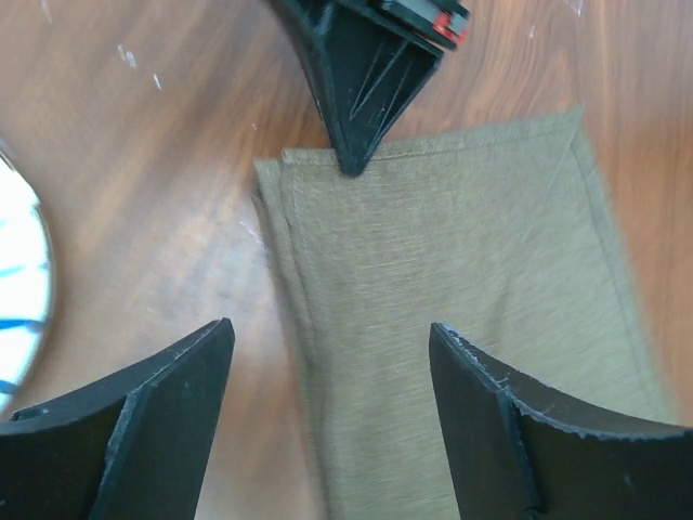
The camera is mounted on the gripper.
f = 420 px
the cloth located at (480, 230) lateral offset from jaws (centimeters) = right 9.2
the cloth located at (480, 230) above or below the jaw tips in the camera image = above
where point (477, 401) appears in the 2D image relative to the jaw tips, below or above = below
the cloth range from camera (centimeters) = 27.5
